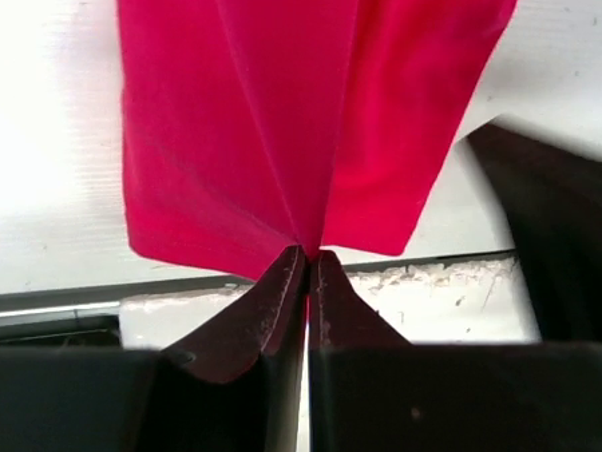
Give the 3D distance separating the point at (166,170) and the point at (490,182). Approx. 12.8 cm.
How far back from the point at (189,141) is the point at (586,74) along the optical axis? Approx. 4.7 cm.
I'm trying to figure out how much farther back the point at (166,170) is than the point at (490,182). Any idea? Approx. 5.3 cm.
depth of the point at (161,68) Approx. 19.3 cm.
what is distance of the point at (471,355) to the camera Approx. 3.5 cm.
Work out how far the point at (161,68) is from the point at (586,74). Approx. 20.8 cm.
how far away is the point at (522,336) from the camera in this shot Approx. 39.3 cm.
